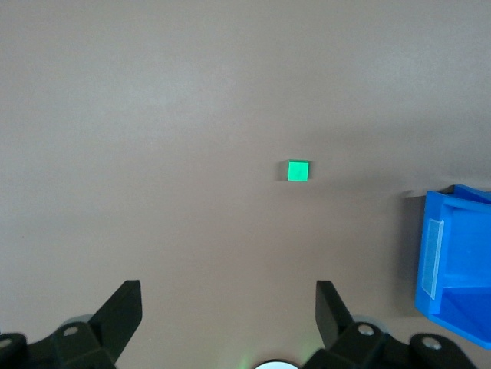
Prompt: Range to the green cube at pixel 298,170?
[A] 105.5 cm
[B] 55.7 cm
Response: B

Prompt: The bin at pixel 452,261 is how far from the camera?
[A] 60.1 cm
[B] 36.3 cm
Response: A

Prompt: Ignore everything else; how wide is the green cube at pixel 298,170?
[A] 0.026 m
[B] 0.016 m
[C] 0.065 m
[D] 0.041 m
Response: D

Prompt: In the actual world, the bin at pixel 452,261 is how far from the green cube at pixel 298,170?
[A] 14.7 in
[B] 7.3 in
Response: A

